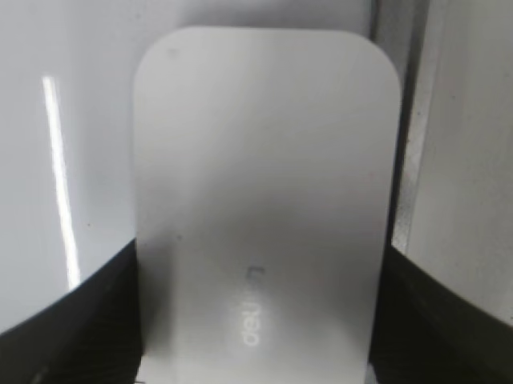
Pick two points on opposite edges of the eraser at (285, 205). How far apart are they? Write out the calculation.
Real size ≈ 5.9 cm
Opposite edges: (137, 205), (388, 205)
Size in the image = 388 - 137 = 251 px
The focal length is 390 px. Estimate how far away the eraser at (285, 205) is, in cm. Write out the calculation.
Distance from the camera = focal length · real size / size in the image = 390 · 5.9 / 251 = 9.2 cm
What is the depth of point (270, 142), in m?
0.09
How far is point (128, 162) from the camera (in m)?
0.13
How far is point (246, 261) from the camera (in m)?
0.09
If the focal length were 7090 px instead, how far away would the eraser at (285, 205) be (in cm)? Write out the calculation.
Distance from the camera = focal length · real size / size in the image = 7090 · 5.9 / 251 = 166.7 cm
